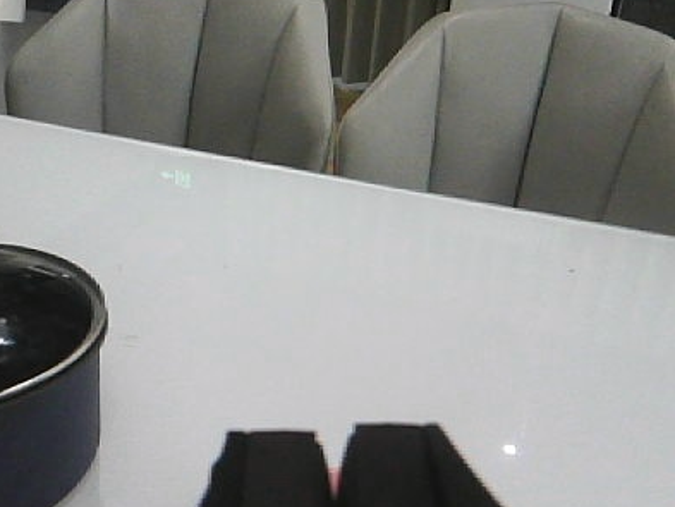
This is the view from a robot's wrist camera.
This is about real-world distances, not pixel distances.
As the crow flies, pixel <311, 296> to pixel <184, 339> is 120 millimetres.
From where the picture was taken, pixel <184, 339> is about 612 millimetres away.
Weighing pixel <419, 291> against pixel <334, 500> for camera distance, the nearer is pixel <334, 500>.
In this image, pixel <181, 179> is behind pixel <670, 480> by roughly 366 millimetres.
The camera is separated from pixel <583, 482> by 512 millimetres.
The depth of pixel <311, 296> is 686 millimetres.
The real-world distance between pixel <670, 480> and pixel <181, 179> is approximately 564 millimetres.
